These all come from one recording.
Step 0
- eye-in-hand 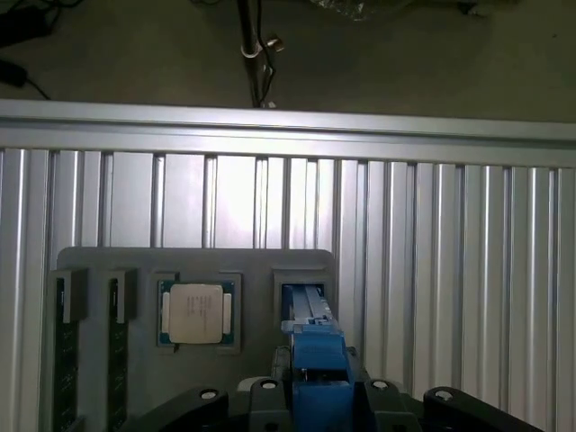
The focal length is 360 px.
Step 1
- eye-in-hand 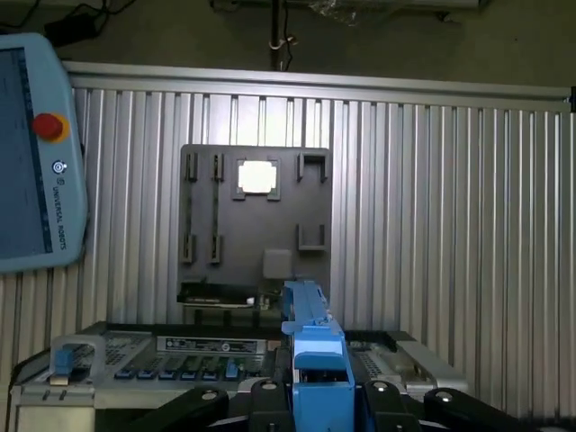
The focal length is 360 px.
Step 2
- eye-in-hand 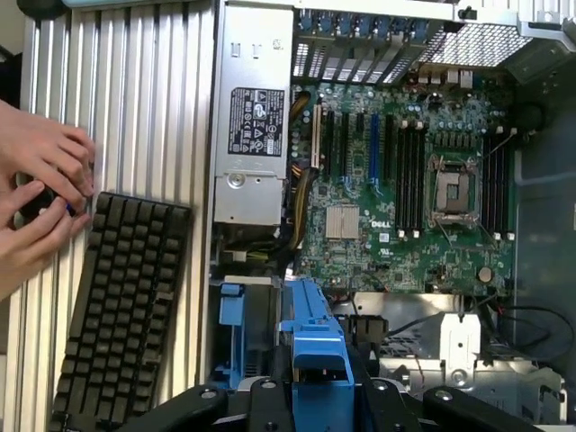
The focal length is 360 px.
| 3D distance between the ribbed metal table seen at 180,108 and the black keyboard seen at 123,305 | 0.282 metres |
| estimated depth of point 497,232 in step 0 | 0.286 metres |
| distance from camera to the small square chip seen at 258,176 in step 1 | 0.470 metres |
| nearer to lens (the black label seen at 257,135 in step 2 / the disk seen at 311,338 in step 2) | the disk |
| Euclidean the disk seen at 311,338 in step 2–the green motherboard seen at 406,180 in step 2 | 0.421 metres |
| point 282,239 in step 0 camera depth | 0.274 metres |
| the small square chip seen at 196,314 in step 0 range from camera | 0.247 metres |
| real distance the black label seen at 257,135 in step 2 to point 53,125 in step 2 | 0.318 metres |
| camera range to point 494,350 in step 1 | 0.501 metres |
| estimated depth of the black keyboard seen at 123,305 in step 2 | 0.458 metres |
